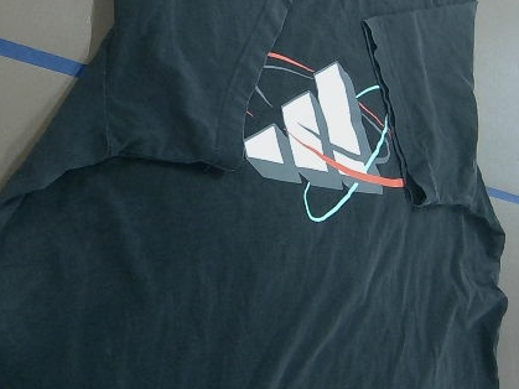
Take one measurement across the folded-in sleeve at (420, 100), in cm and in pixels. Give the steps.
Real size ≈ 20.4 cm
Edge pixels: (419, 10), (423, 204)
Apparent size = sqrt((423 - 419)^2 + (204 - 10)^2) = 194 px
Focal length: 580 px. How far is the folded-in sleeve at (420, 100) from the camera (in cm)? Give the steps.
Distance from the camera = focal length * real size / apparent size = 580 * 20.4 / 194 = 61.0 cm
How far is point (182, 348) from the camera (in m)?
0.385
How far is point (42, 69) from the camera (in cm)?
35.4
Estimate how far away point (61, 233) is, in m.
0.345
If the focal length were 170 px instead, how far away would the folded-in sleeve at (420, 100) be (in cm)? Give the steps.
Distance from the camera = focal length * real size / apparent size = 170 * 20.4 / 194 = 17.9 cm
